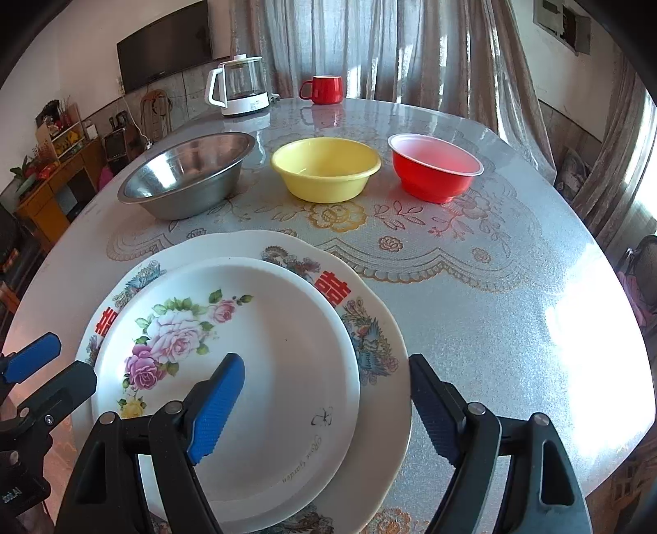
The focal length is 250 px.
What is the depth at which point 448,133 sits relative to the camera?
1.479 feet

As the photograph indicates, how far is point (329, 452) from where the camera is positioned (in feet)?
0.281

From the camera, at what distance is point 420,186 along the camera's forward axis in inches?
9.45

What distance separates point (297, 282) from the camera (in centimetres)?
13.7

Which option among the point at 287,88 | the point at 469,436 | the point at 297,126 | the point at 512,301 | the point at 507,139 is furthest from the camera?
the point at 287,88

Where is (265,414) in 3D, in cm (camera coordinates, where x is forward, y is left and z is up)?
(11.9, 3.0, -6.7)

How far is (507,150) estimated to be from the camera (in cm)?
44.7

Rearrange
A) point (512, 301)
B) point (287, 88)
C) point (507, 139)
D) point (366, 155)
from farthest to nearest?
point (287, 88), point (507, 139), point (366, 155), point (512, 301)

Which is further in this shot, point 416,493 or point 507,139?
point 507,139

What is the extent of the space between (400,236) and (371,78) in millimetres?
1749

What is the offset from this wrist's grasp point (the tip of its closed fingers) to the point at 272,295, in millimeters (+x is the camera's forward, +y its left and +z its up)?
(15, 30, 32)

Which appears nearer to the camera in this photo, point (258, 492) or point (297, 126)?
point (258, 492)

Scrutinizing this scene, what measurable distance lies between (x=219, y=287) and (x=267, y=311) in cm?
3.6

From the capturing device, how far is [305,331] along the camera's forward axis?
13.3 cm

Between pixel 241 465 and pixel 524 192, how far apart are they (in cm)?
51.0

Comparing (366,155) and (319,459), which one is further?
(366,155)

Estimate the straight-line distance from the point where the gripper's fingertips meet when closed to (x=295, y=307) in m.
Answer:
0.031

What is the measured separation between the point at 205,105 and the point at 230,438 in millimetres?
2319

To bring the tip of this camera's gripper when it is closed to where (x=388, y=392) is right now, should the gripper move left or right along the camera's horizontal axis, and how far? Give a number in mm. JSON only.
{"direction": "right", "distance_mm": 28}

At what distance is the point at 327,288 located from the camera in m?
0.139

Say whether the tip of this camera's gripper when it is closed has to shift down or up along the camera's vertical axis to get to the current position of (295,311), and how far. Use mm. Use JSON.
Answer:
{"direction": "up", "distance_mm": 23}

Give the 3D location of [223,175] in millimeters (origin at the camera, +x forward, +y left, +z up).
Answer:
(214, 96, 108)

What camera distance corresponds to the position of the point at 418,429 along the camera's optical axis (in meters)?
0.123

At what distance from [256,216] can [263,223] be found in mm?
15

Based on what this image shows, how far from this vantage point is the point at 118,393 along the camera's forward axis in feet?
0.345

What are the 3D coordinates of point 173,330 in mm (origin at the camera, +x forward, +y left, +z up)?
(141, 96, -28)

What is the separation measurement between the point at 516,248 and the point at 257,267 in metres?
0.266
